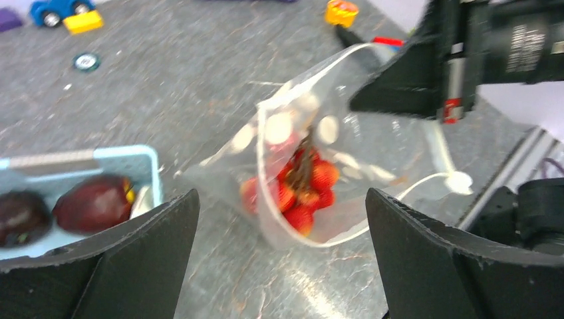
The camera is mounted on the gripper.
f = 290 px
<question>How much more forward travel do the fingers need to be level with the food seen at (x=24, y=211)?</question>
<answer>7.4 cm</answer>
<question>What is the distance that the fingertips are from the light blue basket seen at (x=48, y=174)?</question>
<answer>31.6 cm</answer>
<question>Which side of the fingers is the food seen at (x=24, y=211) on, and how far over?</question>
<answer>28.1 cm to the left</answer>
